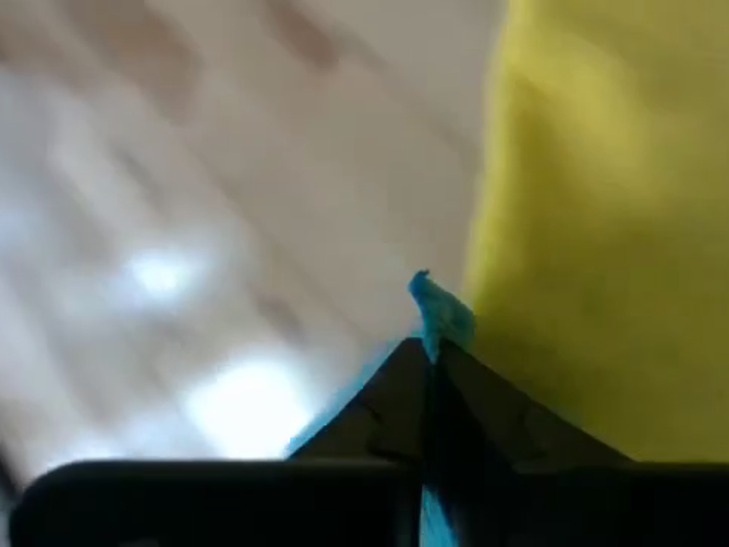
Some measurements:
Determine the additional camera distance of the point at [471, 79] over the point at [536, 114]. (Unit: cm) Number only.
2.5
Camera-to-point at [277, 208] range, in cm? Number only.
21.1
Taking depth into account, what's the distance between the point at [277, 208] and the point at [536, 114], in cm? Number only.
12.0
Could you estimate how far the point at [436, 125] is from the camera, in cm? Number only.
15.7
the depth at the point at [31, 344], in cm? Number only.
42.1
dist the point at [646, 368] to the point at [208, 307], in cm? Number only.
20.3
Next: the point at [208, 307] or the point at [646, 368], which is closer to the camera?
point at [646, 368]
